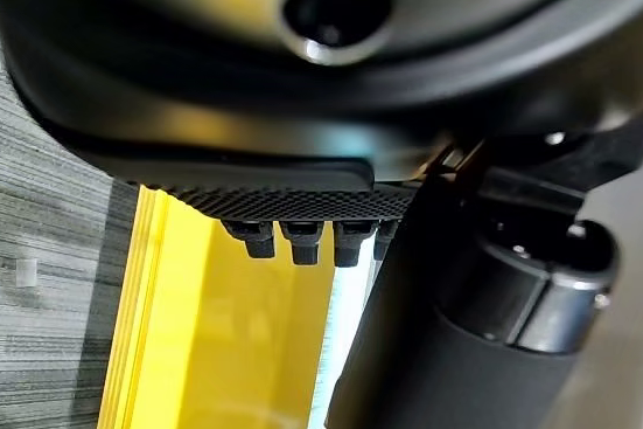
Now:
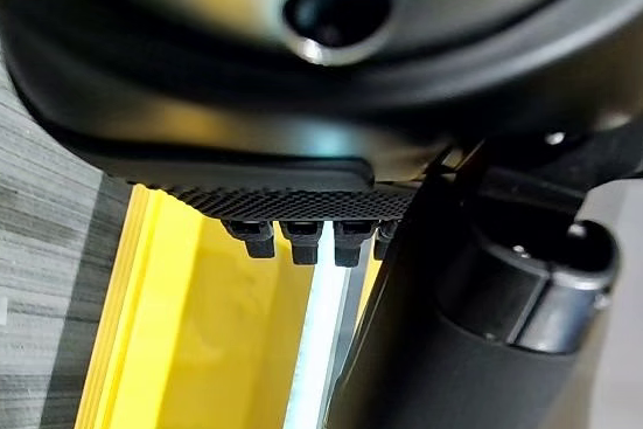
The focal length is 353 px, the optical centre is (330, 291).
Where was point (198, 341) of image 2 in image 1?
[225, 303]
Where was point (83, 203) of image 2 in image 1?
hidden
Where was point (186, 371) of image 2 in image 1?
[213, 332]
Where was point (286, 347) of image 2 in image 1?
[315, 313]
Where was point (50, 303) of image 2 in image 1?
[79, 265]
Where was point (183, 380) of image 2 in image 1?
[211, 342]
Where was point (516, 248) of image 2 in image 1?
on the gripper
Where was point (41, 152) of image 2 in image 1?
hidden
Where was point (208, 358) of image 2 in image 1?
[235, 320]
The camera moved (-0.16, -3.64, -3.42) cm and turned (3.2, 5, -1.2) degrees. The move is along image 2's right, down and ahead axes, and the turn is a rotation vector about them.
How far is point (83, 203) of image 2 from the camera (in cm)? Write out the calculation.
Match in image 1: hidden, so can't triangulate
Depth ~ 56.9 cm
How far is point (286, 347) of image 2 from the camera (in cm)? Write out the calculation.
Match in image 1: (315, 313)
Lens distortion: small
With the camera's turn undone = (315, 313) rotated by (-3.2, -5, 1.2) degrees = (283, 332)
Disparity in y = 332 - 347 = -15 px
Pixels from centre = 332 - 291 = 41 px
Depth = (focal length * move down - pixels from centre * move ahead) / disparity = (353 * (-3.64) - 41 * (-3.42)) / (-15) = (-1284.92 - (-140.22)) / (-15) = -1144.7 / (-15) = 76.3 cm
